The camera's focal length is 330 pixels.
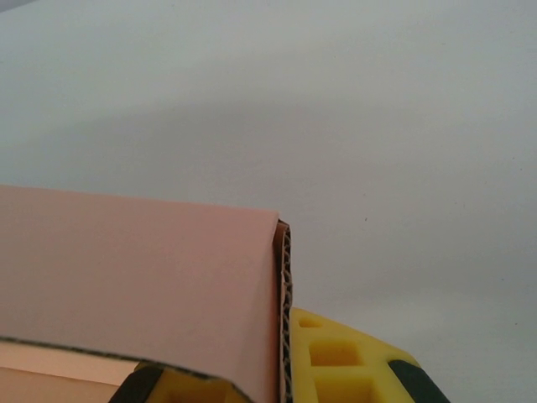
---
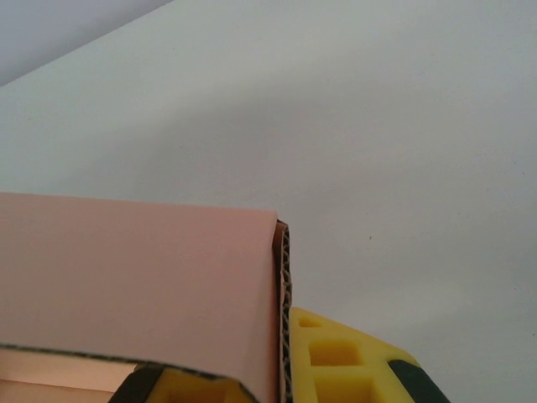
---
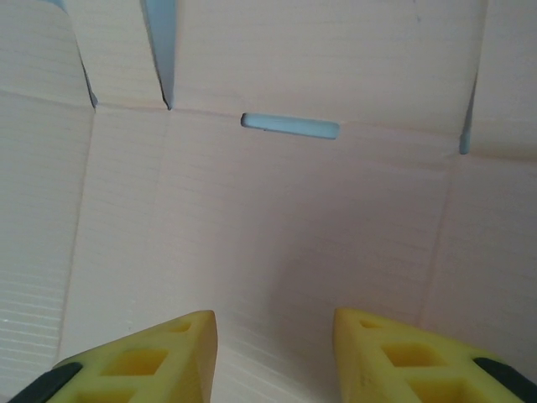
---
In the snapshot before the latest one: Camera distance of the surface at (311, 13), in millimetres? From the lens, the surface at (311, 13) is about 289 mm away.
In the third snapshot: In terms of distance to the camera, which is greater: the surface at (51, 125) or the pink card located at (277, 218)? Of the surface at (51, 125) and the pink card located at (277, 218), the one sitting further away is the surface at (51, 125).
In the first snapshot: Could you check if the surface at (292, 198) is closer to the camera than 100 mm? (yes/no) No
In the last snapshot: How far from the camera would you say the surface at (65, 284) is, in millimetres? From where the picture was taken, the surface at (65, 284) is about 140 mm away.
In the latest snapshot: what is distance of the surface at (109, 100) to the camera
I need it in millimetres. The surface at (109, 100) is at a depth of 138 mm.
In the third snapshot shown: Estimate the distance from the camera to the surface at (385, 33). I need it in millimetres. From where the picture was taken, the surface at (385, 33) is about 86 mm away.
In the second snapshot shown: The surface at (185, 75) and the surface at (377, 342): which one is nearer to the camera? Checking the surface at (185, 75) against the surface at (377, 342), the one with less depth is the surface at (377, 342).
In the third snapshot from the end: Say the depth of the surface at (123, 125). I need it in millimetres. The depth at the surface at (123, 125) is 269 mm.
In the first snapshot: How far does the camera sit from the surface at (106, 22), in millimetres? The estimated depth of the surface at (106, 22) from the camera is 325 mm.
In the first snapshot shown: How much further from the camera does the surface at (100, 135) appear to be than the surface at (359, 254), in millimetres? How much farther the surface at (100, 135) is than the surface at (359, 254) from the camera: 81 mm.
